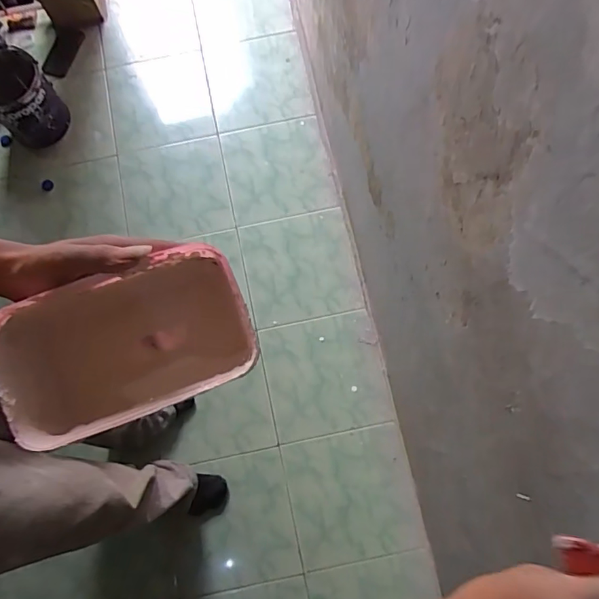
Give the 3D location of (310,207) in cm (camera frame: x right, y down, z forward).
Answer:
(3.0, -25.6, 135.3)

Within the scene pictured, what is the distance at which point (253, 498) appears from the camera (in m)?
1.153

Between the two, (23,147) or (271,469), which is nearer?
(271,469)

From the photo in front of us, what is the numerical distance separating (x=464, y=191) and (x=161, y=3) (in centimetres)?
166.7

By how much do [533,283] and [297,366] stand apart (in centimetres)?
82.8

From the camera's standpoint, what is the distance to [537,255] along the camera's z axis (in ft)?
1.494

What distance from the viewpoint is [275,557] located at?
1.117 m

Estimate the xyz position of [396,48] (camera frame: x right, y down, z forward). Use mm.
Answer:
(143, -370, 727)

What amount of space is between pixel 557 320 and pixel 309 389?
2.756ft

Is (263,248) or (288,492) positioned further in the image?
(263,248)

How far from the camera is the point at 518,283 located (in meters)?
0.495

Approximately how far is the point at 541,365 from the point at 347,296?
803mm

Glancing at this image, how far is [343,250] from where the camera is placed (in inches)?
51.69

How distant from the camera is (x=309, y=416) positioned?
3.958 feet

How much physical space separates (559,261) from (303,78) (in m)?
1.191

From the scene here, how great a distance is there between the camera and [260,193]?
1337mm

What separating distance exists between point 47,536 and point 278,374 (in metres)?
0.700

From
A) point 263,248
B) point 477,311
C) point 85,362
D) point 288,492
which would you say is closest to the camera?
point 85,362

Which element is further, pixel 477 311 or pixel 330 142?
pixel 330 142

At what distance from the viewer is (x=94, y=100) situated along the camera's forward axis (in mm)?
1423

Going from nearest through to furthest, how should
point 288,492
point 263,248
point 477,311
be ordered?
point 477,311 < point 288,492 < point 263,248

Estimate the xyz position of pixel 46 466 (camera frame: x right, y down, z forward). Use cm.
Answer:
(-35.8, 23.6, 66.5)

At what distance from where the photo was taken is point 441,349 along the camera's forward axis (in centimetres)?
76.1
